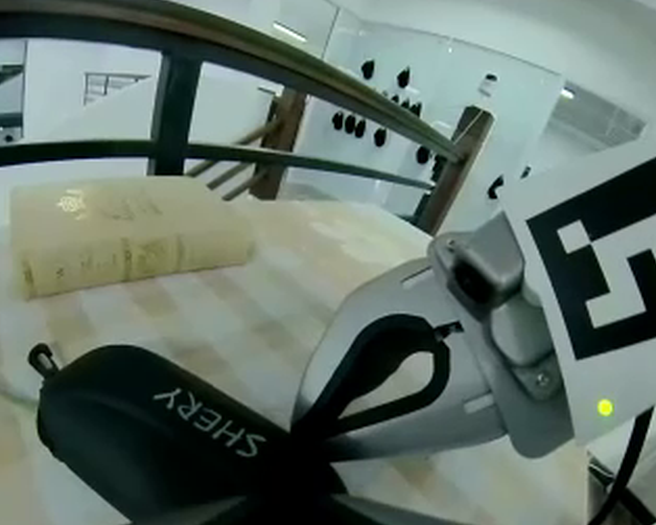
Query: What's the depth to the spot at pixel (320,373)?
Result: 0.15 m.
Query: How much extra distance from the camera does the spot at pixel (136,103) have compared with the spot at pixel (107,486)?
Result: 1.48 m.
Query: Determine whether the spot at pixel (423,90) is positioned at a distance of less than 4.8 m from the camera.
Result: Yes.
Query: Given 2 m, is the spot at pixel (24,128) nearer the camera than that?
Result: No.
